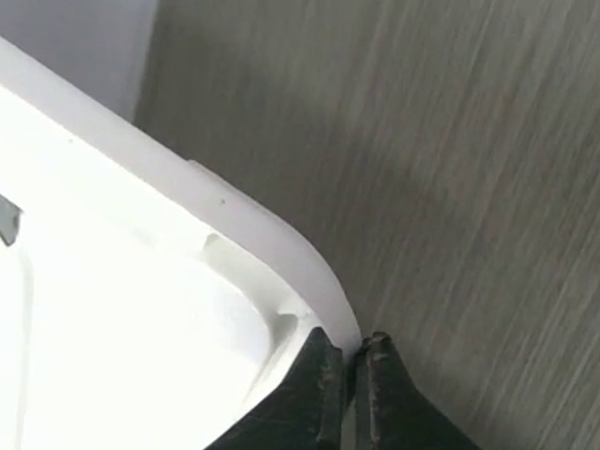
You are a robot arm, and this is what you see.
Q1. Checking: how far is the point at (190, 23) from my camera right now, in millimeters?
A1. 393 mm.

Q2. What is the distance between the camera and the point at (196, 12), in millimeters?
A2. 390 mm.

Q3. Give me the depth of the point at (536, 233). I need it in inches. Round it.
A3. 11 in.

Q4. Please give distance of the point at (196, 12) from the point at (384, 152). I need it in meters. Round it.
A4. 0.14 m.

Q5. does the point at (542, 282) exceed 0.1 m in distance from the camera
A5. Yes.

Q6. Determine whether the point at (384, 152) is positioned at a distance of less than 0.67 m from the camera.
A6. Yes.

